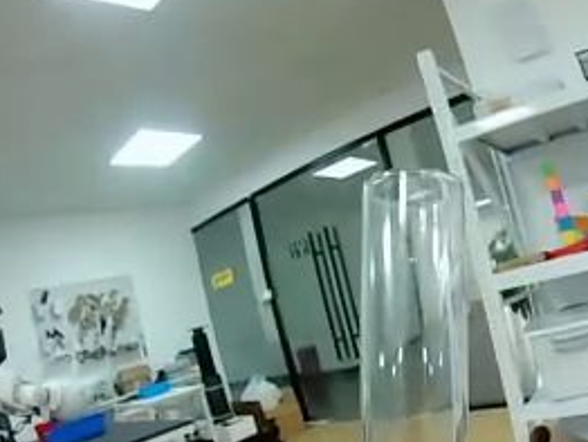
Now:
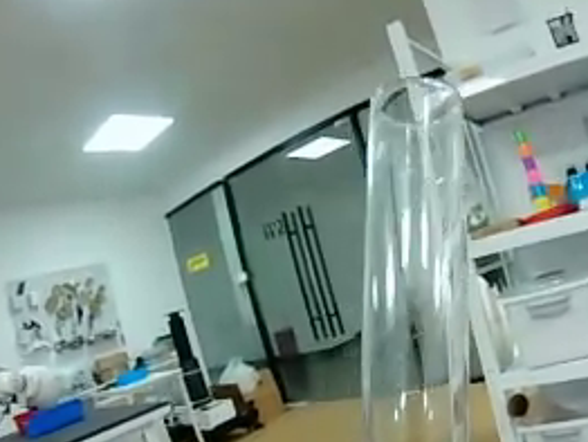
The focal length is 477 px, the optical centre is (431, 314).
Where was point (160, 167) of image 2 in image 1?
[187, 182]
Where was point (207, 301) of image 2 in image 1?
[231, 317]
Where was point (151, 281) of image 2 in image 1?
[175, 295]
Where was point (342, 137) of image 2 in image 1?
[369, 158]
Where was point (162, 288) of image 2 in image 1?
[186, 302]
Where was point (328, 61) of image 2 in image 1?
[357, 83]
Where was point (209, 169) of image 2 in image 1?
[236, 185]
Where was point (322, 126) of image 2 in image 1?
[349, 147]
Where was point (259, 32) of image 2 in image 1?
[288, 52]
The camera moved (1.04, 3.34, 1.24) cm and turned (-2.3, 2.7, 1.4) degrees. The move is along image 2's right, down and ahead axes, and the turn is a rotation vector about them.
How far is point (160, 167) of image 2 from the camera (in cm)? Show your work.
Match in image 1: (187, 182)
Lens distortion: too large to triangulate
Depth ~ 429.8 cm
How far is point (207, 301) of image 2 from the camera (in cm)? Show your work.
Match in image 1: (231, 317)
Lens distortion: too large to triangulate
Depth ~ 449.0 cm
